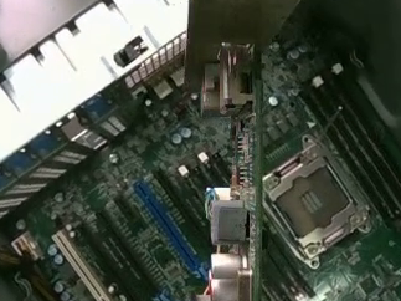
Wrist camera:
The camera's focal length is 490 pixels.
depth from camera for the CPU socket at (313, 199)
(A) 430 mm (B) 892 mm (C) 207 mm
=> A
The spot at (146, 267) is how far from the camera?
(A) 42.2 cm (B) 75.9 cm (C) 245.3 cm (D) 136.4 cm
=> A
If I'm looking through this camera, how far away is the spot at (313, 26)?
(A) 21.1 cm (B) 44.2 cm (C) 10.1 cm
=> B
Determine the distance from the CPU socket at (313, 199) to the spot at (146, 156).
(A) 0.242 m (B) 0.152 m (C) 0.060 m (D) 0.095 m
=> B
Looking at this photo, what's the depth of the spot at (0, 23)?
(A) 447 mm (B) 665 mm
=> A
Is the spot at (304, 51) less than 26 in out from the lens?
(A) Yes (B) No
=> A
